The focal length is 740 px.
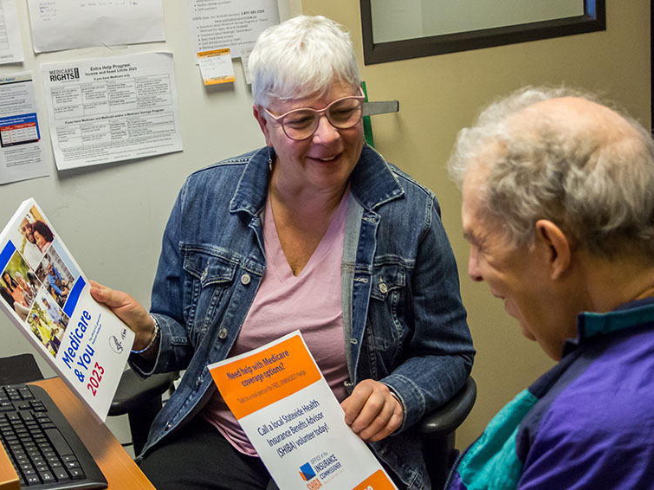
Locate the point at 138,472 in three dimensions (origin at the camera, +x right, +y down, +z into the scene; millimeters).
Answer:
(-289, 347, 1133)

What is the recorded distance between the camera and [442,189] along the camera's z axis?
2.29 meters

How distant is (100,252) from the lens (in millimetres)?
1956

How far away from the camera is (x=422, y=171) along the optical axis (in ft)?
7.42

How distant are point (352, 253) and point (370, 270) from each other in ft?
0.16

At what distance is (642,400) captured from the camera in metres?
0.74

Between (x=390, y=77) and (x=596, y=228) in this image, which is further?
(x=390, y=77)

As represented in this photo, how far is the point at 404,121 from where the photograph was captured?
221cm

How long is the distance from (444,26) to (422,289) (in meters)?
1.11

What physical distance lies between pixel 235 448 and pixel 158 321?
11.6 inches

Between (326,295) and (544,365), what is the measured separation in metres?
1.40

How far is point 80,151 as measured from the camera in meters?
1.88

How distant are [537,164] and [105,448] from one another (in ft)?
2.68

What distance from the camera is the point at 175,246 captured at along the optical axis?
155 cm

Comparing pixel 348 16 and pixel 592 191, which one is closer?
pixel 592 191

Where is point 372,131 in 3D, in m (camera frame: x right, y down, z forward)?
(0.13, -0.33, 2.17)

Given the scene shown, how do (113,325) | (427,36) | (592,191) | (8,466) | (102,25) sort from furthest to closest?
1. (427,36)
2. (102,25)
3. (113,325)
4. (8,466)
5. (592,191)

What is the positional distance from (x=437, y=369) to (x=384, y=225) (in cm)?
30

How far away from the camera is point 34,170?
1.85 meters

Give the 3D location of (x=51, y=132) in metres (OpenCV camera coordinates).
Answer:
(-0.69, -0.28, 1.85)

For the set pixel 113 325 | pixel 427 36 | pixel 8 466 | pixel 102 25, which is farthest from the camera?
pixel 427 36

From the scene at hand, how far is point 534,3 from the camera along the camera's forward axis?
7.75 feet
